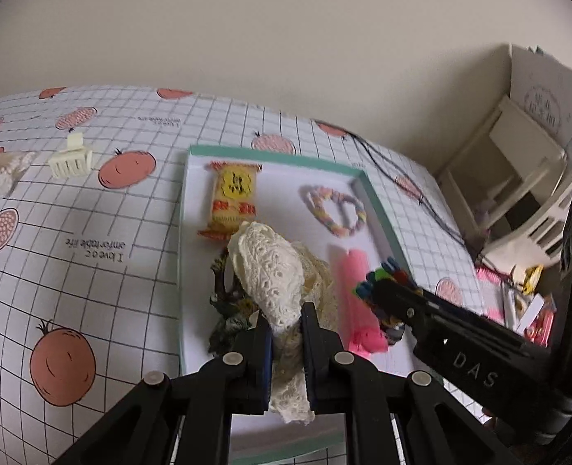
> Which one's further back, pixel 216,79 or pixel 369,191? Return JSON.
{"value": "pixel 216,79"}
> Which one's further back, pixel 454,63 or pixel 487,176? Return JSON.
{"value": "pixel 487,176"}
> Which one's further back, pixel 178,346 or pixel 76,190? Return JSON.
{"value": "pixel 76,190"}
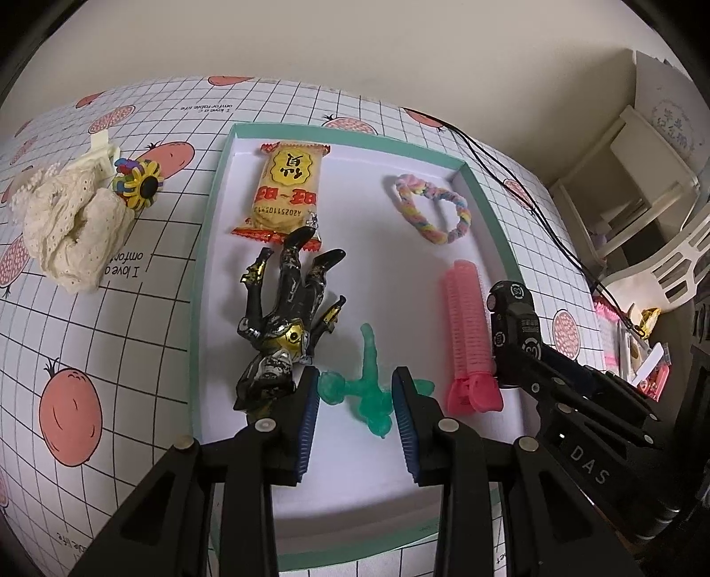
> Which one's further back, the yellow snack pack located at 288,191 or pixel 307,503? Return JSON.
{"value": "yellow snack pack located at 288,191"}
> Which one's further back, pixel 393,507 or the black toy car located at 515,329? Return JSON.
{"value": "black toy car located at 515,329"}
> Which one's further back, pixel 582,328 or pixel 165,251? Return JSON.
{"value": "pixel 582,328"}
